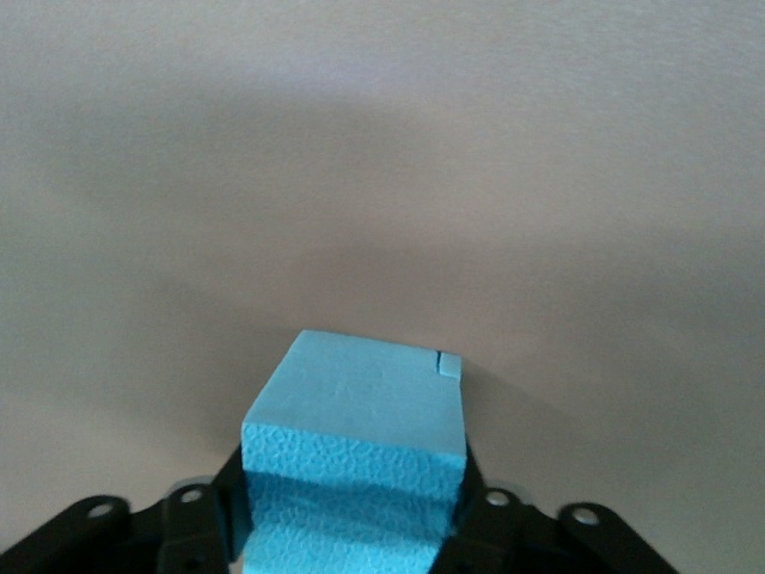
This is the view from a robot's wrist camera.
How far would my fingertips travel in a straight line to get to the light blue block at column 359, row 419? -> Looks like 5.0 cm.
